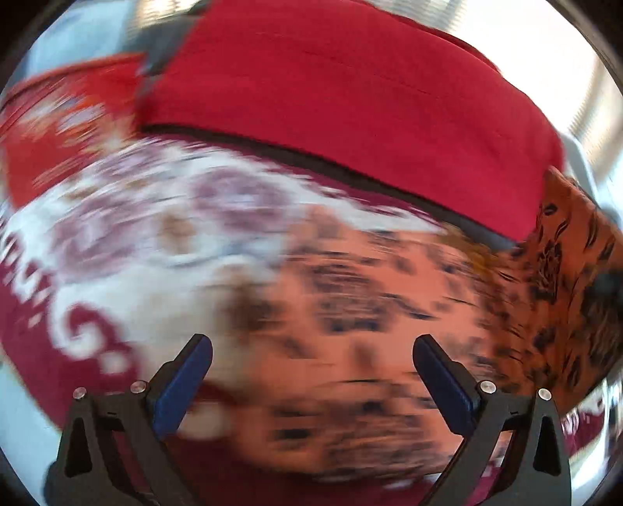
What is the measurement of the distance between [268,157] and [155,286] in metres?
0.340

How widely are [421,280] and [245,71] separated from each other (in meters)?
0.455

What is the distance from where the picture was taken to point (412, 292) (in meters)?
0.208

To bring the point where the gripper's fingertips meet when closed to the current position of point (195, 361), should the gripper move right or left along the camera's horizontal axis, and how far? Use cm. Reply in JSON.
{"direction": "left", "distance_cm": 5.2}

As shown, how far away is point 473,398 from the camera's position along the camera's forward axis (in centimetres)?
5.8

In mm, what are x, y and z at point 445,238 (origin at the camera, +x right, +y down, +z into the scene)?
(181, -37, 285)

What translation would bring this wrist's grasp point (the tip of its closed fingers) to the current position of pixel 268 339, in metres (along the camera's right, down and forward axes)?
(-0.031, 0.020, 0.039)

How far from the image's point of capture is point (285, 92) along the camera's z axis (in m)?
0.352

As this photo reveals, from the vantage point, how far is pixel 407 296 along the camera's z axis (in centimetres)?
20.4

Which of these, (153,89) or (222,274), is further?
(153,89)

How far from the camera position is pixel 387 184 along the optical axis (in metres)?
0.449

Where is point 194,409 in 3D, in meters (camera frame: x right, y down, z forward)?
(-0.078, 0.096, 0.126)

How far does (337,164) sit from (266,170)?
16.1 cm

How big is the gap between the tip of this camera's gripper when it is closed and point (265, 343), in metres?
0.055

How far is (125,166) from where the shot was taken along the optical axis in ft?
0.901

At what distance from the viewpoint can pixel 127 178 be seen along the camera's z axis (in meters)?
0.252

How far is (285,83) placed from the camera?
0.342 m

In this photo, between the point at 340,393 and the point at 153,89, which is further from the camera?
the point at 153,89

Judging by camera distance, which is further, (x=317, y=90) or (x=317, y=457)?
(x=317, y=90)

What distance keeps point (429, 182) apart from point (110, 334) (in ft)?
1.776

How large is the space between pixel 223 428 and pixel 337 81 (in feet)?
1.667

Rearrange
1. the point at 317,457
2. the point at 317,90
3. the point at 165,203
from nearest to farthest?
the point at 317,457 < the point at 165,203 < the point at 317,90

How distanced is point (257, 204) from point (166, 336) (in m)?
0.186

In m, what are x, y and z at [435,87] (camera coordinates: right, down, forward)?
(0.256, -0.366, 0.339)

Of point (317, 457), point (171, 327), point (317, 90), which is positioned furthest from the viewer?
point (317, 90)

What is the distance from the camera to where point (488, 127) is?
36.7 centimetres

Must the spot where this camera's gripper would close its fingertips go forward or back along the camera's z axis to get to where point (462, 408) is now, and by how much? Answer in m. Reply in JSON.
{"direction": "back", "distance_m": 0.070}
